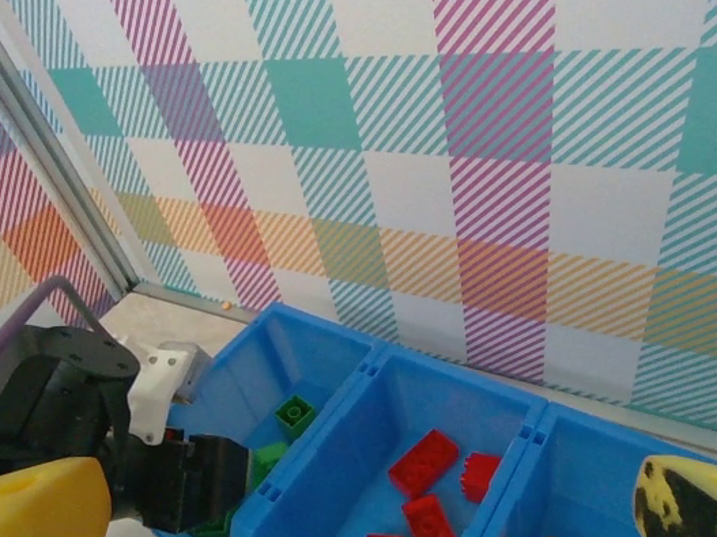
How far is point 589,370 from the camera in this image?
21.31 inches

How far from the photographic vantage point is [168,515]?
35.7cm

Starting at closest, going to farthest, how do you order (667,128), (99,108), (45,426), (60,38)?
(45,426) < (667,128) < (60,38) < (99,108)

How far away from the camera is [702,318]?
0.45 m

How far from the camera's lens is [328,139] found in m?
0.53

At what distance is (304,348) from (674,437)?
1.254 ft

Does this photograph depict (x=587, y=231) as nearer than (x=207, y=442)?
No

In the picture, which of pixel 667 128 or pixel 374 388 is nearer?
pixel 667 128

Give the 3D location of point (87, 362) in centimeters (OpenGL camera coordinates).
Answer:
(-14.8, -5.1, -29.0)

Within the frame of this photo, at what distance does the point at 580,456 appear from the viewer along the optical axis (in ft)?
1.35

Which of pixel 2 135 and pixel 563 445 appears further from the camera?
pixel 2 135

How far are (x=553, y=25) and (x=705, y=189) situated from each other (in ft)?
0.53

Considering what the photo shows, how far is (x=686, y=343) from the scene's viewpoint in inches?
18.36

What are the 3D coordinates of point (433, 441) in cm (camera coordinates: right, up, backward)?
(7.2, -16.5, -50.6)

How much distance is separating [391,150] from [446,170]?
5.6cm

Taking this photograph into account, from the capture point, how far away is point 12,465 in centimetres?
27.4

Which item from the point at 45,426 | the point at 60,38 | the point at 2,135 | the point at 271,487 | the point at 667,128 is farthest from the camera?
the point at 2,135

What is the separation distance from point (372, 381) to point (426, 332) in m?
0.17

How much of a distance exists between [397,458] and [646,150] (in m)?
0.35

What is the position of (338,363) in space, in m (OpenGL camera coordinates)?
(-0.021, -0.100, -0.561)

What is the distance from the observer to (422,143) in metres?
0.48

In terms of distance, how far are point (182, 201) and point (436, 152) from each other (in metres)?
0.38

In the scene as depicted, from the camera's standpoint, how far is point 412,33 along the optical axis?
41.9cm
